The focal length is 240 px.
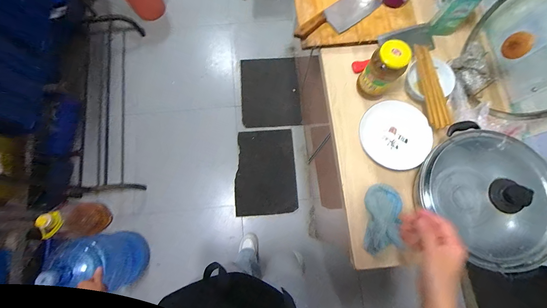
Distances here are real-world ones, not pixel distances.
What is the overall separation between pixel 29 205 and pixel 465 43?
179.5 centimetres

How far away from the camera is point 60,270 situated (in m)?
0.868

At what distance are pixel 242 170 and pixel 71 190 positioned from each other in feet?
2.681

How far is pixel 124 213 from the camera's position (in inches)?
52.08

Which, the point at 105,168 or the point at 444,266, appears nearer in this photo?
the point at 444,266

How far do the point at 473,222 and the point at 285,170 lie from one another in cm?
90.3

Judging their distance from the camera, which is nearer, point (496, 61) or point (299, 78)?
point (496, 61)

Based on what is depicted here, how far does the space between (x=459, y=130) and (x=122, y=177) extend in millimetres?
1474

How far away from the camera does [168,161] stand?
1.475 meters

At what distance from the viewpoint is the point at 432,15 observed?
0.758 meters

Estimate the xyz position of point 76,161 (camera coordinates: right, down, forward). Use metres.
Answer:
(-0.991, 0.036, 1.226)

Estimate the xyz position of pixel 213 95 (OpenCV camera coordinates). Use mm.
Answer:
(-380, -371, 1553)

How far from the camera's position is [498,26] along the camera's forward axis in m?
0.663

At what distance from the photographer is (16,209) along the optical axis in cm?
104.7

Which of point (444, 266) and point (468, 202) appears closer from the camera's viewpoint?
point (444, 266)

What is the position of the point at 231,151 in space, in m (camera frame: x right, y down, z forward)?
(-0.246, -0.017, 1.442)

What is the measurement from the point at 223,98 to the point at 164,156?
20.04 inches

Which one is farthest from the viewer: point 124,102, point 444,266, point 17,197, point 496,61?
point 124,102

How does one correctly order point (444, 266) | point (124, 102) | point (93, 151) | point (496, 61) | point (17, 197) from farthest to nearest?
point (124, 102) > point (93, 151) > point (17, 197) > point (496, 61) > point (444, 266)

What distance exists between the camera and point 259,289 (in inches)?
17.31

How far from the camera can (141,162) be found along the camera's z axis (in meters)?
1.412

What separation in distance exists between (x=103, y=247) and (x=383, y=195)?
113.8 centimetres

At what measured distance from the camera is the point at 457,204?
602mm
